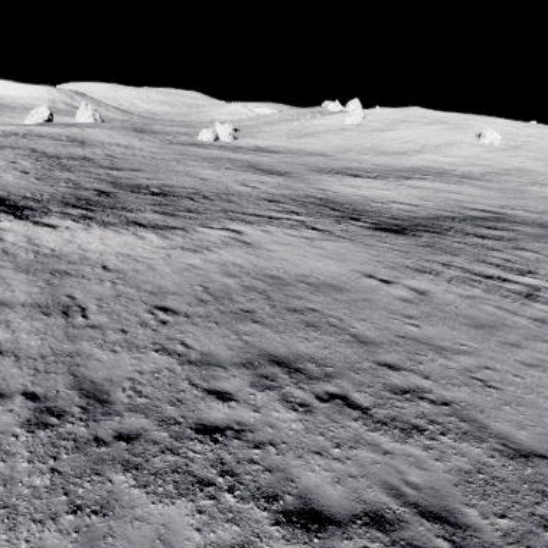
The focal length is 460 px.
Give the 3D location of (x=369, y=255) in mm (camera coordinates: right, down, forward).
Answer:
(3945, -849, 19934)

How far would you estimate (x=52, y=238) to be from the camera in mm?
17030

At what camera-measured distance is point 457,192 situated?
142ft

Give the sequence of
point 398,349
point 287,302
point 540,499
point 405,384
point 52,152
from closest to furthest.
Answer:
point 540,499 → point 405,384 → point 398,349 → point 287,302 → point 52,152

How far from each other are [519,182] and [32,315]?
5393cm

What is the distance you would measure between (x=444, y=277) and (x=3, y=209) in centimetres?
1949

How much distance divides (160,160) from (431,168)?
111ft

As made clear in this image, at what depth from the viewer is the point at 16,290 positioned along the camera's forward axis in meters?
12.1

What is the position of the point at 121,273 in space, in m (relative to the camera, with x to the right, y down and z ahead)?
(-4.90, -0.06, 14.39)

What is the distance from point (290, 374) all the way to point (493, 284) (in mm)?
11253

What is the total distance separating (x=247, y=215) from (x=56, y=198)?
10579 millimetres

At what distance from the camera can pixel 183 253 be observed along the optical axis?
17.2 metres

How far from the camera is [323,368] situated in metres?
10.4

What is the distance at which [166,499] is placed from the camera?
6435mm

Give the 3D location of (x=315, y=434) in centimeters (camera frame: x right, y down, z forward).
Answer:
(65, 269, 823)

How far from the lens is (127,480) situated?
662 cm

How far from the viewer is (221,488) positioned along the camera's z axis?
678 cm

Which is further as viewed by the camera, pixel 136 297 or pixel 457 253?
pixel 457 253

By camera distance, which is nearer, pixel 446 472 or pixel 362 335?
pixel 446 472

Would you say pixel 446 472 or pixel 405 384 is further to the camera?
pixel 405 384

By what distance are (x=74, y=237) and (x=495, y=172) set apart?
5463 cm

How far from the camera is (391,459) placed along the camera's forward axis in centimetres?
794

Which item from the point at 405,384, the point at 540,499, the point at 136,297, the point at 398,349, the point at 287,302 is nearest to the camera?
the point at 540,499
